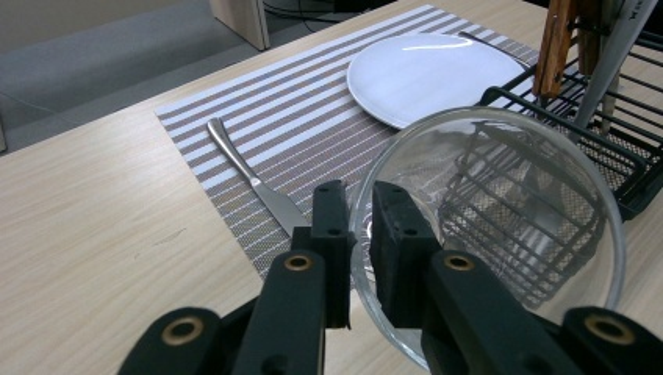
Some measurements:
(1) Camera-to-surface at x=327, y=142 range, in inches?
Solution: Close to 13.3 inches.
(2) The surface at x=72, y=319 — depth, in inches?
Solution: The surface at x=72, y=319 sits about 9.2 inches away.
(3) Please report the distance between the lens and the surface at x=247, y=85. (in inches)
Solution: It's about 16.1 inches away.
(4) What's the range from the camera to the surface at x=246, y=141, in inches?
Solution: I'd estimate 13.5 inches.
(5) is the camera less than 4 inches away from the surface at x=83, y=314
(Y/N)
Solution: N.
(6) How far is the surface at x=529, y=42 from where the picture was taken, in inches?
Solution: Estimated at 17.9 inches.
(7) please estimate depth for the surface at x=61, y=21
(in inches)
Solution: Depth: 46.5 inches.
